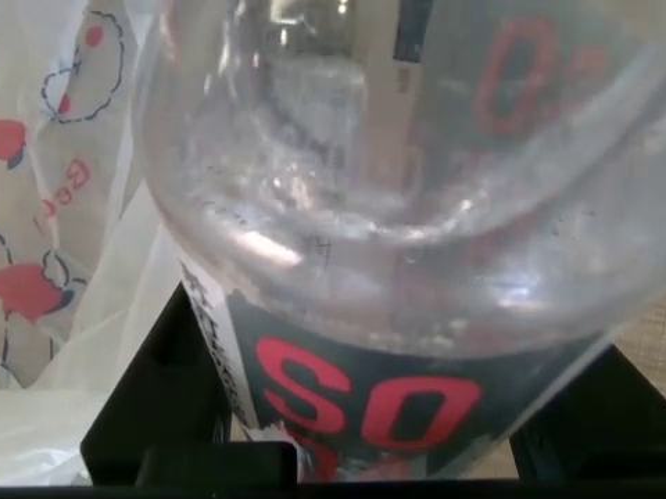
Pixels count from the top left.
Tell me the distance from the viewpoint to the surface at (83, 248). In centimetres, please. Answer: 28.0 cm
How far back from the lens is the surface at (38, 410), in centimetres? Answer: 22.8 cm
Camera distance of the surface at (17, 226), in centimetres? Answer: 28.0 cm
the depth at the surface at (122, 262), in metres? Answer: 0.270 m
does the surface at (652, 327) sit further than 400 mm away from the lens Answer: no
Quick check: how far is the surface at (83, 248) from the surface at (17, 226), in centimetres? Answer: 4.7 cm
